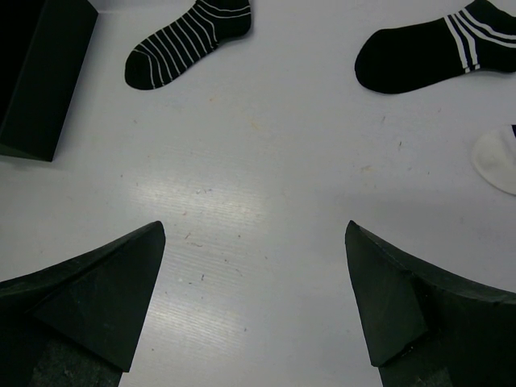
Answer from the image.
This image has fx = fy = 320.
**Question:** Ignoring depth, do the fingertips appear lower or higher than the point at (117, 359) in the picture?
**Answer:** The fingertips are higher in the picture.

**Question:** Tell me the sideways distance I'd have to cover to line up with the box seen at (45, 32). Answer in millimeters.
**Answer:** Centering the tool tip on the box seen at (45, 32) calls for a sideways translation of 272 millimeters to the left.

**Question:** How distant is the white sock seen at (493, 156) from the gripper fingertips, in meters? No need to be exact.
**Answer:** Straight-line range from the fingertips to the white sock seen at (493, 156): 0.32 meters.

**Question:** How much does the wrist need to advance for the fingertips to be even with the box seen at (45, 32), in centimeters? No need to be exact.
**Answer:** In the pointing direction, the distance still to close between the jaws and the box seen at (45, 32) is 32 centimeters.

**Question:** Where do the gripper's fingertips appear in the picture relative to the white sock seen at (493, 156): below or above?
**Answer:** In the picture, the gripper's fingertips are below the white sock seen at (493, 156).

